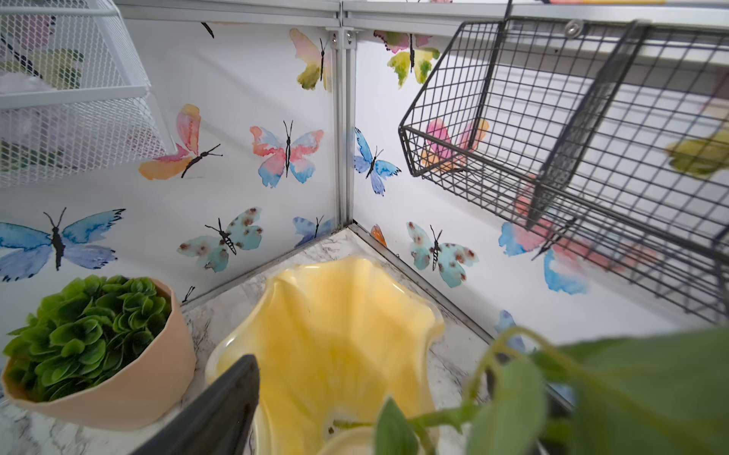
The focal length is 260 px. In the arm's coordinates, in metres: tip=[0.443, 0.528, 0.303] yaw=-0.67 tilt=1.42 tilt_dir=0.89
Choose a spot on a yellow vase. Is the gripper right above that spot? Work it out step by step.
Yellow vase: at (338, 332)
Spot straight below the gripper: (361, 434)
Error right in the image ≈ -0.021 m
Error up in the image ≈ 0.086 m
Image right, in the arm's axes = (cos(yaw), sin(yaw)) = (cos(-0.67), sin(-0.67)) = (0.784, -0.621)
Image up, in the arm's axes = (-sin(yaw), cos(yaw)) = (0.621, 0.784)
Move = error right × image right + error up × image up = -0.021 × (0.784, -0.621) + 0.086 × (0.621, 0.784) = (0.037, 0.080) m
Target = tip + move = (0.443, 0.528) + (0.037, 0.080) = (0.480, 0.608) m
Length of the move = √(0.037² + 0.080²) = 0.088 m
Lined up (within 0.02 m)? 0.088 ≥ 0.02, so no
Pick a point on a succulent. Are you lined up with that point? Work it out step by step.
Succulent: at (95, 324)
Spot straight below the gripper: (361, 434)
Error right in the image ≈ -0.268 m
Error up in the image ≈ 0.107 m
Image right, in the arm's axes = (cos(yaw), sin(yaw)) = (cos(-0.67), sin(-0.67)) = (0.784, -0.621)
Image up, in the arm's axes = (-sin(yaw), cos(yaw)) = (0.621, 0.784)
Move = error right × image right + error up × image up = -0.268 × (0.784, -0.621) + 0.107 × (0.621, 0.784) = (-0.144, 0.250) m
Target = tip + move = (0.443, 0.528) + (-0.144, 0.250) = (0.299, 0.778) m
Length of the move = √((-0.144)² + 0.250²) = 0.289 m
Lined up (within 0.02 m)? 0.289 ≥ 0.02, so no
